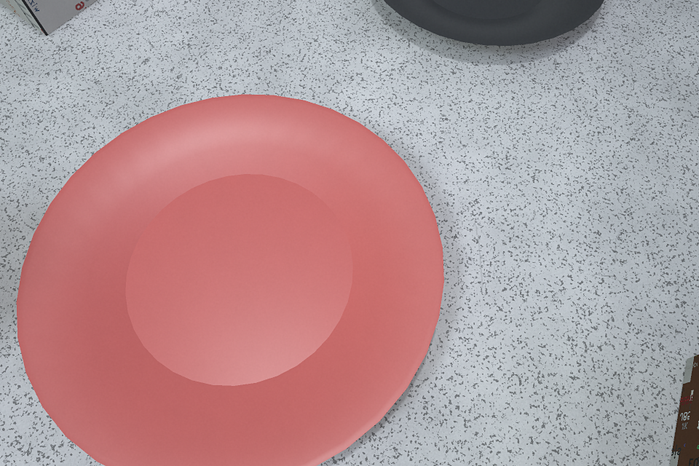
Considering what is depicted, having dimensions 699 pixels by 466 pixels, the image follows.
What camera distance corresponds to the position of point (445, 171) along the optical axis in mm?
280

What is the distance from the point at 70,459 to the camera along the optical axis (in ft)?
0.714

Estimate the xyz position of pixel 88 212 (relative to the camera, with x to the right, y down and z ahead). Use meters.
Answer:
(-0.130, -0.010, 0.254)

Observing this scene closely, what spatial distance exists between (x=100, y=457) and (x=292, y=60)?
9.30 inches

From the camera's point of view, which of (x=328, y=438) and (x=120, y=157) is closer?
(x=328, y=438)

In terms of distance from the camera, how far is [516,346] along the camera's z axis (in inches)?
9.34

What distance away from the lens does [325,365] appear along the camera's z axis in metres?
0.226

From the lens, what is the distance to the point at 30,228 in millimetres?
267

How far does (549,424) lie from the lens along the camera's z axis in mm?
222

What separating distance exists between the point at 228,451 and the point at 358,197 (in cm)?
13.2

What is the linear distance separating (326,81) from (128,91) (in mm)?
119

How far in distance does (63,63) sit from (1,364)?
0.186 meters

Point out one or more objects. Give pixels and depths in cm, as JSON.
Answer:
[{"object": "plate", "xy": [231, 287], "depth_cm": 24.7}]

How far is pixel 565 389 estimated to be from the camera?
0.750ft

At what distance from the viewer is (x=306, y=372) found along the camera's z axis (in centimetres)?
22.6

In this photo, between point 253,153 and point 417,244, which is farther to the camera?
point 253,153

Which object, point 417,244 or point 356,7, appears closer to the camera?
point 417,244

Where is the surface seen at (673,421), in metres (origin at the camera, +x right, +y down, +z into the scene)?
(0.141, 0.082, 0.222)
